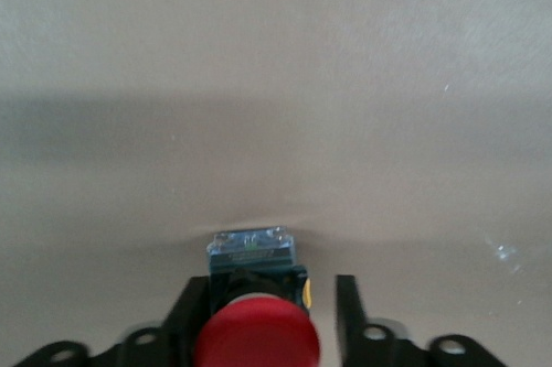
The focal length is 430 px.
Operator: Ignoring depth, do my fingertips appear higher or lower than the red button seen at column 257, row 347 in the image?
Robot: higher
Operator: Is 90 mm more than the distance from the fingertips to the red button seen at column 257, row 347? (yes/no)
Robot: yes
